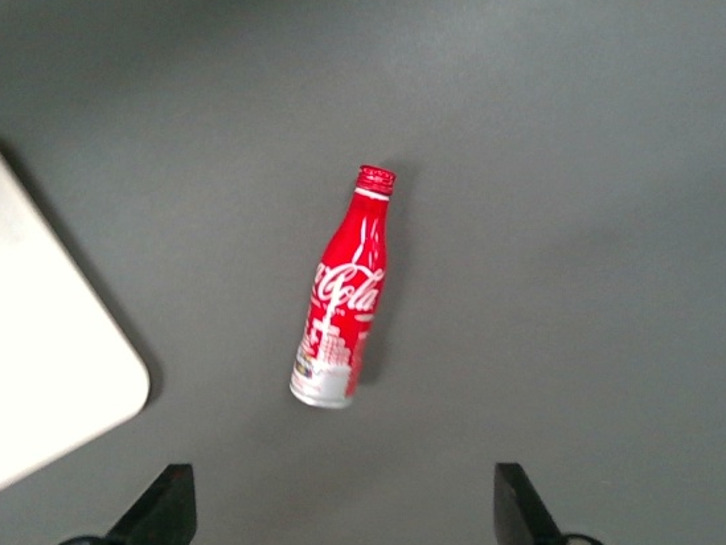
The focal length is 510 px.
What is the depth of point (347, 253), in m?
0.365
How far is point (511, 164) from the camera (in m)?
0.393
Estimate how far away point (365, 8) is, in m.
0.371
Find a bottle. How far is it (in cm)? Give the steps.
Location: (352, 267)
Opposite edges: (318, 405), (377, 168)
Span in pixels = sqrt((377 - 318)^2 + (405 - 168)^2) = 244 px
Real span: about 18.3 cm
Depth = focal length * real span / span in pixels = 510 * 18.3 / 244 = 38.2 cm
